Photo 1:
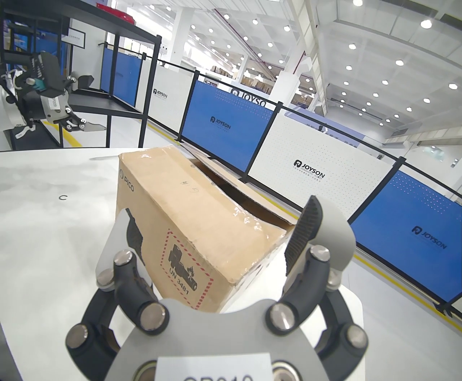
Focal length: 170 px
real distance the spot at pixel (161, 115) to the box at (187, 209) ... 354 centimetres
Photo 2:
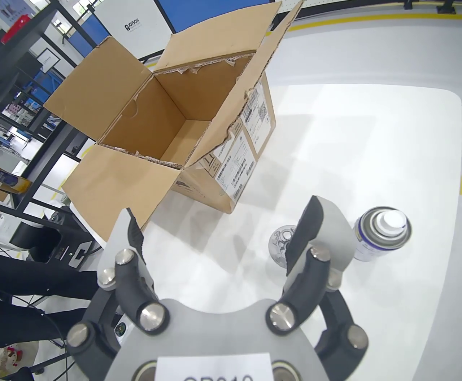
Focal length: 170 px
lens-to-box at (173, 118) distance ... 51 centimetres
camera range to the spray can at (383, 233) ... 16 centimetres
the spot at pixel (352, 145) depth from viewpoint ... 30 centimetres
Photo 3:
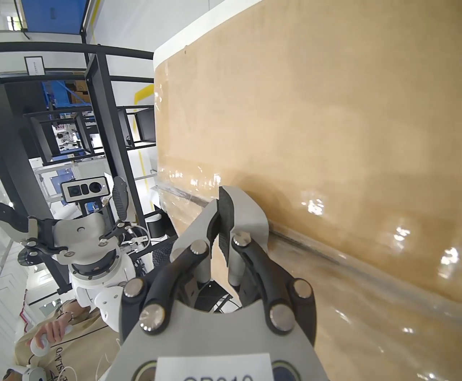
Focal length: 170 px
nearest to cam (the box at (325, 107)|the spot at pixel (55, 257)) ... the box at (325, 107)
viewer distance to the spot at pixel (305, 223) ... 9 centimetres
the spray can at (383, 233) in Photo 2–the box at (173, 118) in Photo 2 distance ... 53 centimetres
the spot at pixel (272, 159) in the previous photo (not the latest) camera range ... 36 centimetres
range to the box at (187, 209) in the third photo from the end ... 26 centimetres
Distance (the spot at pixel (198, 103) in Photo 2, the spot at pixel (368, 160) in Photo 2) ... 39 centimetres
